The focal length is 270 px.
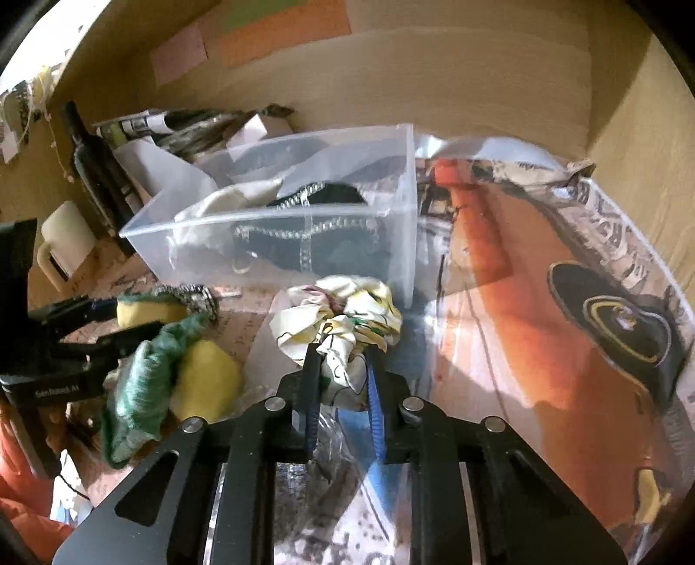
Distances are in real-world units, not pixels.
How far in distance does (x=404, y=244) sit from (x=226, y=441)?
0.121 metres

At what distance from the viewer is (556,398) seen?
0.099m

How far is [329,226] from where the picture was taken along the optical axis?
141 mm

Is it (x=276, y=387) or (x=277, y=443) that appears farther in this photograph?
(x=276, y=387)

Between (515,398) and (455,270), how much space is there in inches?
4.21

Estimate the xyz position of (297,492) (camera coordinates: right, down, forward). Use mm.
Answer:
(-21, 97, 99)

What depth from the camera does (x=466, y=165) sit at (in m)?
0.312

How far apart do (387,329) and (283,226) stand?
80 millimetres

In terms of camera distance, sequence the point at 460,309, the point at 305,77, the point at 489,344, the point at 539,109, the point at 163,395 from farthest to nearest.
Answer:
1. the point at 305,77
2. the point at 539,109
3. the point at 460,309
4. the point at 489,344
5. the point at 163,395

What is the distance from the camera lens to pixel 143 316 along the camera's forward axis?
159mm

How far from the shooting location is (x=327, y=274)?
6.88 inches

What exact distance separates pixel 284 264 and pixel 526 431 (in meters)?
0.175

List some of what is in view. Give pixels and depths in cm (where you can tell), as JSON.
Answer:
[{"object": "white mug", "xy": [65, 234]}, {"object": "cream patterned scrunchie", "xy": [342, 317], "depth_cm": 12.5}, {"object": "black bottle", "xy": [93, 165]}]

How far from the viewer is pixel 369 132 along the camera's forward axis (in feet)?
0.769

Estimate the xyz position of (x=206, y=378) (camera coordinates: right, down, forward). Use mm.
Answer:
(-67, 45, 117)

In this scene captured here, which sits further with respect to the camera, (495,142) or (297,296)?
(495,142)

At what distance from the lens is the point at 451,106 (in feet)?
0.862

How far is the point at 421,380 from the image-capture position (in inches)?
5.27
